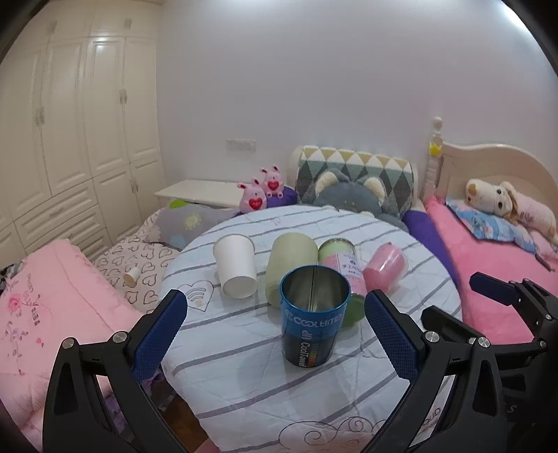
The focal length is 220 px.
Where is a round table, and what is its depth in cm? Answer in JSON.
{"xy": [244, 383], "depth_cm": 19.3}
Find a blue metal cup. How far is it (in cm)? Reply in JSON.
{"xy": [312, 319], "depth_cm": 16.8}
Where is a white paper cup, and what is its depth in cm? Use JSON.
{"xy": [237, 267], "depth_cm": 30.2}
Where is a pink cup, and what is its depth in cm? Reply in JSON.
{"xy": [384, 270], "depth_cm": 28.7}
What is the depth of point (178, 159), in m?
1.813
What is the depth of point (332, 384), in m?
0.187
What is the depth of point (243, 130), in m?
1.437
